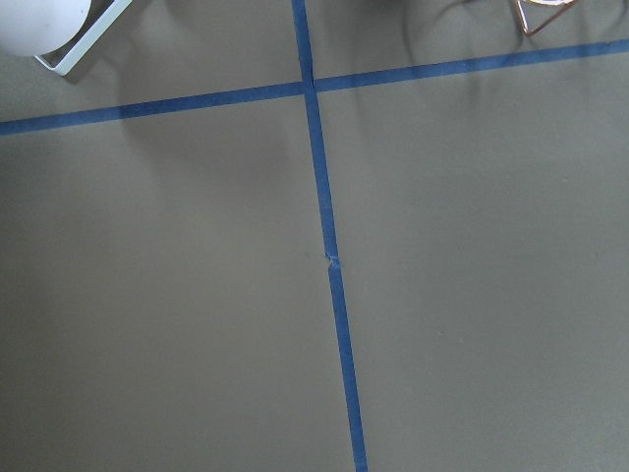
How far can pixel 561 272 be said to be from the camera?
1.191 ft

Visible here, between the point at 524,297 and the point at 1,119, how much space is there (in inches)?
16.86

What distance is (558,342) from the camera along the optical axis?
36.7cm

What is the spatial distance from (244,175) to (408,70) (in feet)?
0.491

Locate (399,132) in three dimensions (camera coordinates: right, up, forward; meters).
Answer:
(0.065, 0.082, 0.353)

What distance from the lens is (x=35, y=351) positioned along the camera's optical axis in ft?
1.172

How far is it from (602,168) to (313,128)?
0.230 m

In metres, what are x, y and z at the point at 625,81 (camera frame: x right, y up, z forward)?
(0.242, 0.123, 0.355)

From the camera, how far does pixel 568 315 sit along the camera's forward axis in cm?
36.5

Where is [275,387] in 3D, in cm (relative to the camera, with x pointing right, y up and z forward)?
(-3.1, -11.9, 36.4)

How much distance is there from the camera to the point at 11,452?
362 millimetres

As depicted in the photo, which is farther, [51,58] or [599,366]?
[599,366]

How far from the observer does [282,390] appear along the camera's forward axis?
14.33 inches

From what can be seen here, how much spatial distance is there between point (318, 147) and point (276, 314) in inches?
5.30

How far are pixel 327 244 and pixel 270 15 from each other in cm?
17.9

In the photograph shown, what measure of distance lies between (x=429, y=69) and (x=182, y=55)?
0.189m

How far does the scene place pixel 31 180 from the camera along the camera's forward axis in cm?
34.9

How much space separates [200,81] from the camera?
1.141ft

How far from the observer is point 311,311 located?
0.361m

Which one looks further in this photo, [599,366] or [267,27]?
[599,366]
